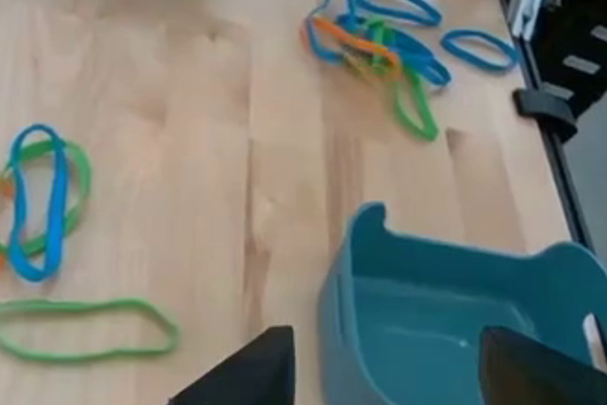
- Am I, at my fingertips, closer than 400mm to the blue basket at column 416, row 290?
[1] Yes [2] No
- [1]
